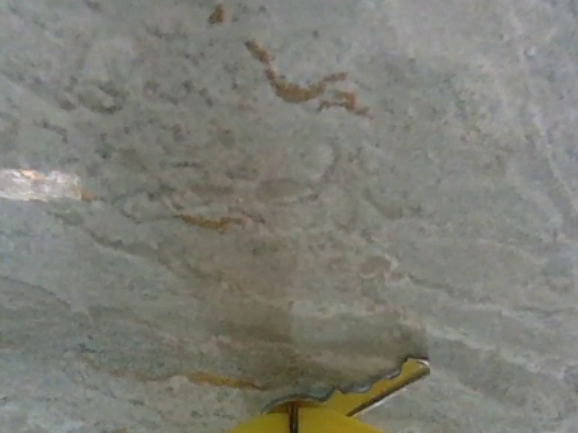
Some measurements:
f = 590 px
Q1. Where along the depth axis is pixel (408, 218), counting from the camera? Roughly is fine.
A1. about 75 millimeters

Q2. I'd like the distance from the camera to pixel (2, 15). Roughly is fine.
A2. about 61 millimeters

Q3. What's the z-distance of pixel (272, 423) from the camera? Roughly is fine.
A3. about 86 millimeters

